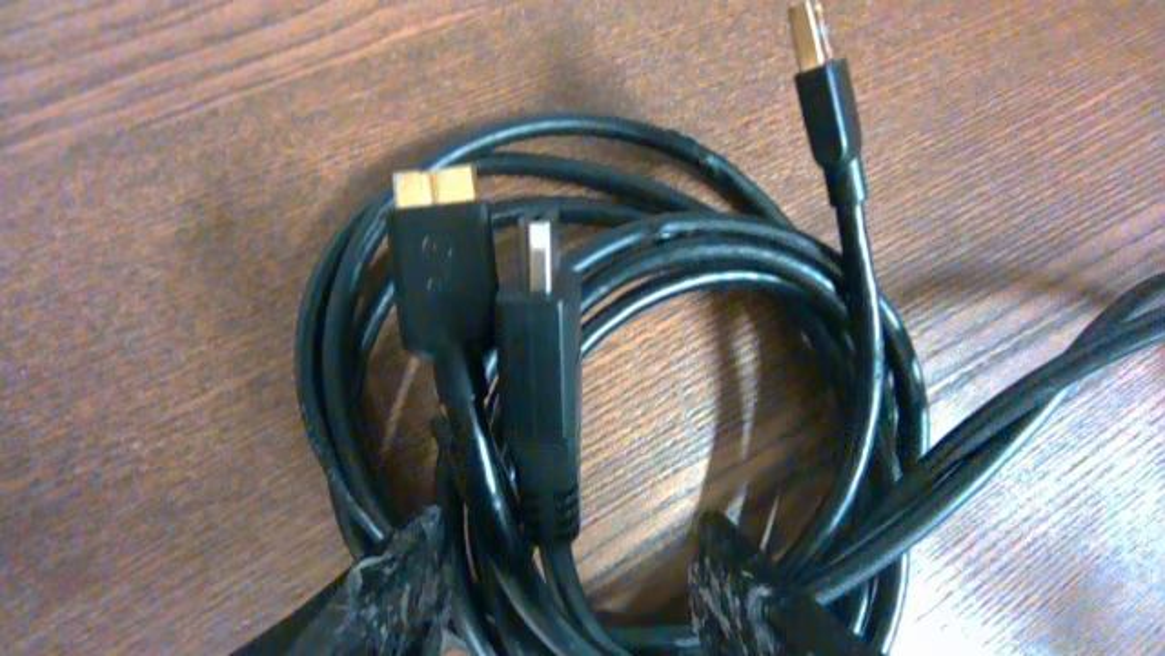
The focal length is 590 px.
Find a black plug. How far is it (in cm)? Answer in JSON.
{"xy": [539, 383], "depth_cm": 8.7}
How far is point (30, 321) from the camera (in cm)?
12.1
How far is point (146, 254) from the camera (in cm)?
12.8
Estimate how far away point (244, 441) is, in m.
0.12
